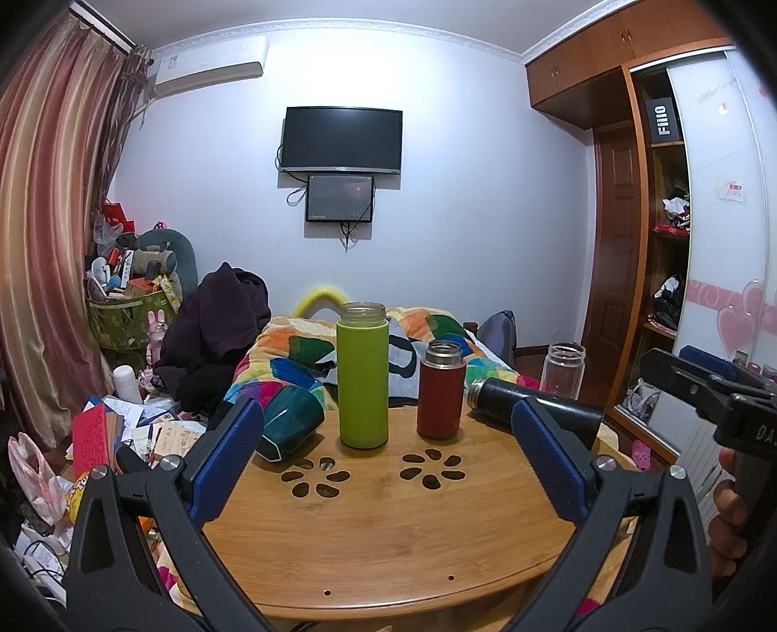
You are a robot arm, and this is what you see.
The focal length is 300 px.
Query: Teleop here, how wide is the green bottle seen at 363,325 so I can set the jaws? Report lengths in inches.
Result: The green bottle seen at 363,325: about 2.3in.
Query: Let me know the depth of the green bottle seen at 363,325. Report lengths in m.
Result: That's 0.324m.
